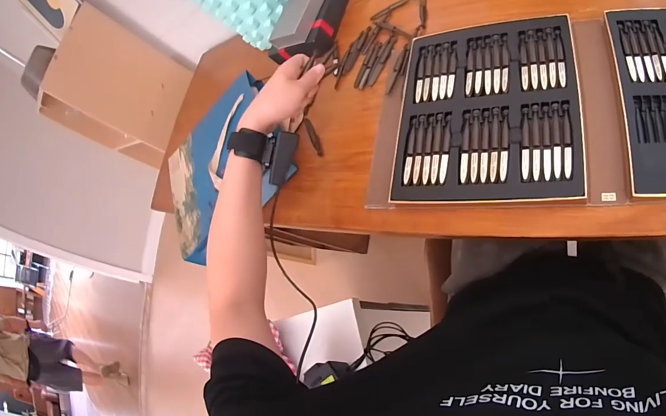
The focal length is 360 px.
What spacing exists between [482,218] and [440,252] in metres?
0.258

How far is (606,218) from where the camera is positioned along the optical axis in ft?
0.908

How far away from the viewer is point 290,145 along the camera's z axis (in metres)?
0.466

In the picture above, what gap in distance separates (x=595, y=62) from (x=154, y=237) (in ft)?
8.721

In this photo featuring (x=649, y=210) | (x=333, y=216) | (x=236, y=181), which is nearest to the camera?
(x=649, y=210)

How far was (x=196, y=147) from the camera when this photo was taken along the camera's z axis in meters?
0.698

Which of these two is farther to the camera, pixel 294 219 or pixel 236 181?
pixel 294 219

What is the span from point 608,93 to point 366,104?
0.337m

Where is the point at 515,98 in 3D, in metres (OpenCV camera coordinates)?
(0.203, -0.124, 0.356)

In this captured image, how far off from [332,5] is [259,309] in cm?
54.1

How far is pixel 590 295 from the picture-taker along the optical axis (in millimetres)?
327

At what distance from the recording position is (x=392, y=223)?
0.436 m

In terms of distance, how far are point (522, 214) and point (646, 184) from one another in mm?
135

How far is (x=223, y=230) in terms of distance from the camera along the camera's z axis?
0.418 m

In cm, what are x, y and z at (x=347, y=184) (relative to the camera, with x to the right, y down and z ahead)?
(2.1, -3.3, 50.6)

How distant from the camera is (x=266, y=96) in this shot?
434 mm

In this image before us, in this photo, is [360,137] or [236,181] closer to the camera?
[236,181]

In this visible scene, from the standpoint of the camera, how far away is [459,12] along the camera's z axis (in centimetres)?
45.3

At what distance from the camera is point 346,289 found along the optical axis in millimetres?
1404

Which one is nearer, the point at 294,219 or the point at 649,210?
the point at 649,210

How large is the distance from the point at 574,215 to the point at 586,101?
0.135 m

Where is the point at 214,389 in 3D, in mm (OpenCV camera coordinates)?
(-121, 170, 299)

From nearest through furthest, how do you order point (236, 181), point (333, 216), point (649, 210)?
point (649, 210)
point (236, 181)
point (333, 216)
